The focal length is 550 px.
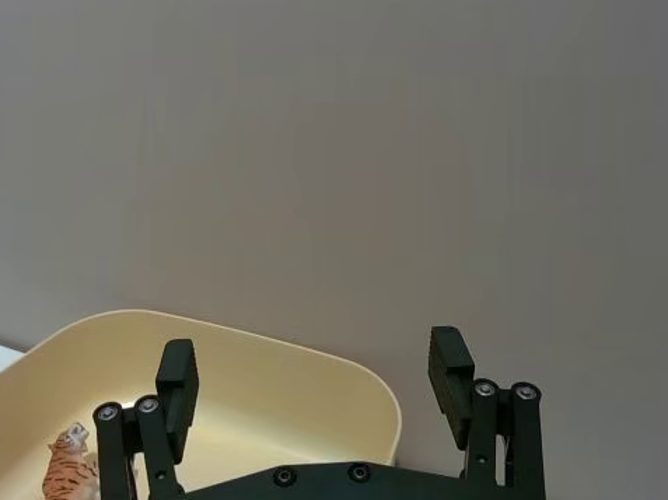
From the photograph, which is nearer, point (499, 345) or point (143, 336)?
point (499, 345)

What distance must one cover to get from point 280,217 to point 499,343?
0.143m

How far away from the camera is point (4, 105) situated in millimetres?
363

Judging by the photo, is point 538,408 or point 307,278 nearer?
point 538,408

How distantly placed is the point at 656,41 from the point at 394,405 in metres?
0.219

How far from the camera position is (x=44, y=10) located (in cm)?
31.6

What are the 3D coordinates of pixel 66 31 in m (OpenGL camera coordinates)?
(-0.161, 0.132, -0.318)

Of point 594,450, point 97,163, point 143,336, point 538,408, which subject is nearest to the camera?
point 538,408

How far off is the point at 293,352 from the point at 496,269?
14.5cm

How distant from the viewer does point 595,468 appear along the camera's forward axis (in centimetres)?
32.9

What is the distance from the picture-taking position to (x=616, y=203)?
258 mm

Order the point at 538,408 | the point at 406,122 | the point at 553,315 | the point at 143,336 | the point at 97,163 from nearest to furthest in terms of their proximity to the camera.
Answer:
1. the point at 538,408
2. the point at 406,122
3. the point at 553,315
4. the point at 97,163
5. the point at 143,336

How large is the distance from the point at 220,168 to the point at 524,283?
0.182 meters

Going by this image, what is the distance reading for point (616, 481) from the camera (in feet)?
1.074

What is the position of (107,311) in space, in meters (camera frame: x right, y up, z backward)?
(-0.179, -0.049, -0.427)

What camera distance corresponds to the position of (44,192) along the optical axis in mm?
389

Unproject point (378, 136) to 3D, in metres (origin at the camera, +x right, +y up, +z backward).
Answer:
(0.023, 0.058, -0.282)

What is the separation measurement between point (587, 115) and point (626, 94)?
0.054 feet

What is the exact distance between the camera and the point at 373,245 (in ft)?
1.027

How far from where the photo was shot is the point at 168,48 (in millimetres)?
299

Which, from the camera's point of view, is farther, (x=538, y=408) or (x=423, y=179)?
(x=423, y=179)

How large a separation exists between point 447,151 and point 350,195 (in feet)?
0.191

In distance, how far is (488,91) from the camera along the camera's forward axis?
0.834 feet
